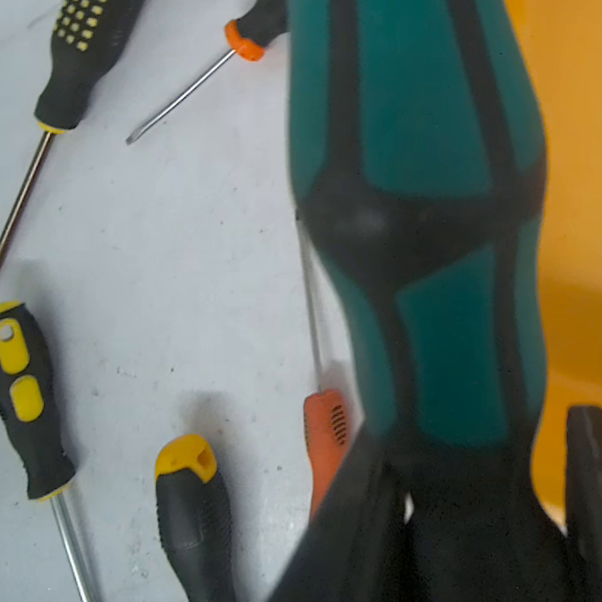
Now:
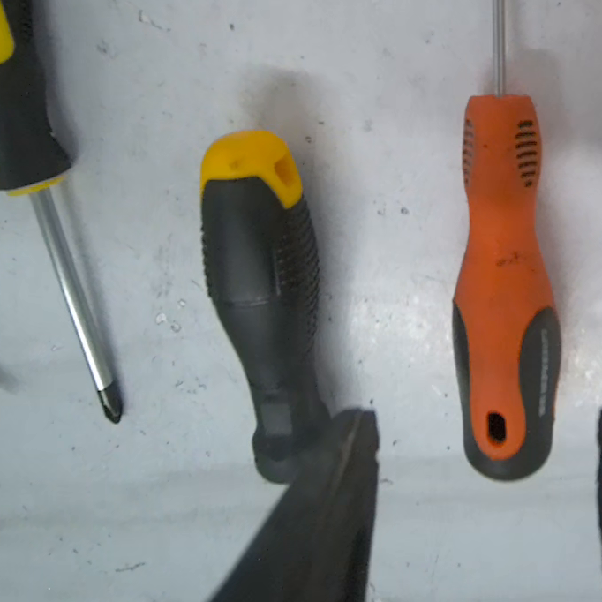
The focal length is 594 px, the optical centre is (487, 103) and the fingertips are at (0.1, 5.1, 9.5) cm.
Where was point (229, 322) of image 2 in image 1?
[174, 563]
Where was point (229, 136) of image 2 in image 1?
[171, 441]
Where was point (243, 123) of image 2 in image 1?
[181, 427]
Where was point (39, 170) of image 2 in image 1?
[56, 481]
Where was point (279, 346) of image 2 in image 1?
[206, 573]
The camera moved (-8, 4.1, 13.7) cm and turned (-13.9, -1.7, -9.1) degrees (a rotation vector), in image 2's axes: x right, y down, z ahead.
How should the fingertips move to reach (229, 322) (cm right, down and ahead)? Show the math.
Same point in image 1: (174, 563)
Lens distortion: small
With the camera's turn undone = (174, 563) rotated by (13.9, 1.7, 9.1) degrees = (185, 318)
Shift in x = 185 - 229 = -44 px
Pixels from centre = 185 - 487 = -302 px
Depth = (focal length * move right - pixels from centre * move ahead) / shift = (594 * (-8) - (-302) * 13.7) / (-44) = (-4752 - (-4137.4)) / (-44) = -614.6 / (-44) = 14.0 cm
Right of the camera ≈ -6.1 cm
Down from the camera ≈ 4.8 cm
Offset = (right, down, depth) - fingertips = (-6.1, 4.8, 14.0) - (0.1, 5.1, 9.5) = (-6.2, -0.3, 4.5) cm
Would the fingertips close on that exact spot? no
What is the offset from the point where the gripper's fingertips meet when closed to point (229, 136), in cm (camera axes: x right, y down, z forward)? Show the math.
Same point in image 1: (171, 441)
Lens distortion: small, but non-square pixels can throw off triangulation
Depth ≈ 14.5 cm
Right of the camera = (x - centre x) * depth / focal length = (229 - 487) * 14.5 / 594 = -6.3 cm
Down from the camera = (y - centre y) * depth / focal length = (136 - 103) * 14.5 / 594 = 0.8 cm
Offset = (right, down, depth) - fingertips = (-6.3, 0.8, 14.5) - (0.1, 5.1, 9.5) = (-6.4, -4.3, 5.0) cm
Would the fingertips close on that exact spot? no
